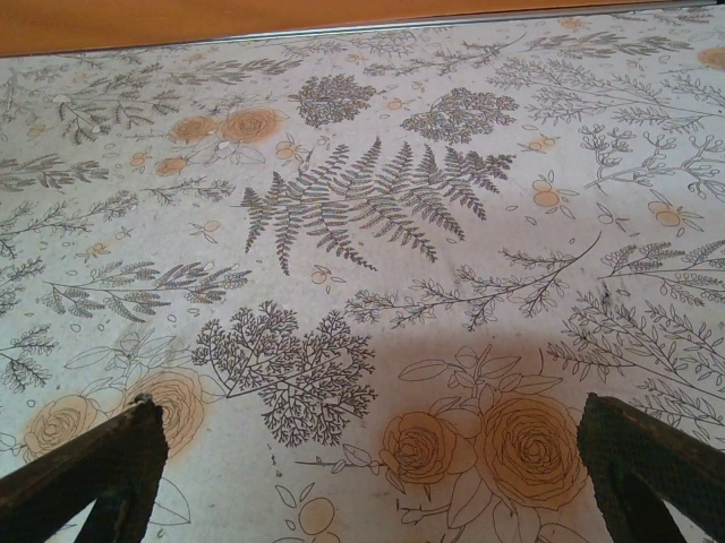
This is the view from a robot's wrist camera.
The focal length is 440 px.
Checking: how far is the spot at pixel (471,319) from my camera right now? No need to be exact. Spell it out. nineteen centimetres
Report the depth value at the spot at pixel (543,368). No need to be exact. Spell it out. eighteen centimetres
What's the depth to the spot at pixel (667,476)? No need to be exact. Spell it out. seven centimetres
In terms of depth, which comes first from the camera: the spot at pixel (417,102) or the spot at pixel (411,23)? the spot at pixel (417,102)
the depth at the spot at pixel (629,481)? No need to be exact. Spell it out. eight centimetres
